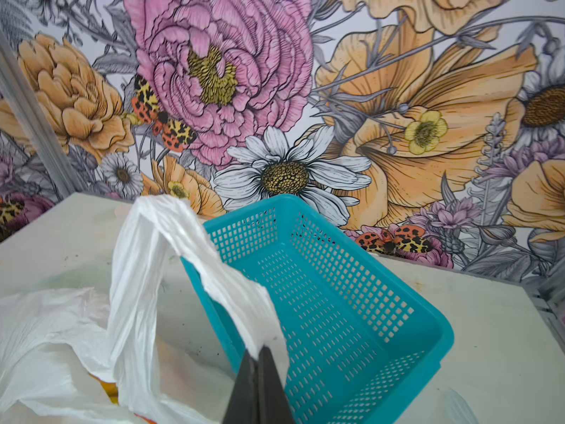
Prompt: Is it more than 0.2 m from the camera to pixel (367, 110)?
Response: yes

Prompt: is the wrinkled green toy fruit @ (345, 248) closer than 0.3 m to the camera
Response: I can't spot any wrinkled green toy fruit.

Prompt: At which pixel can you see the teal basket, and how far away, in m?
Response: (321, 293), 0.456 m

